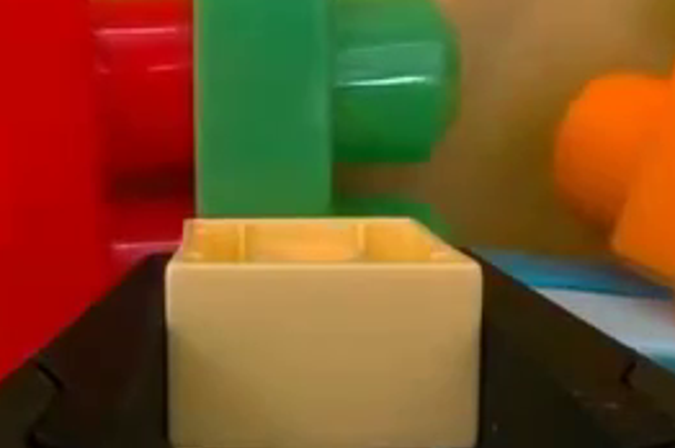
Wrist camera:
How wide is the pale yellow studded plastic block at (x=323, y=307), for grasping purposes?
3.2 cm

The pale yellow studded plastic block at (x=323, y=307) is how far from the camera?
8.5 cm

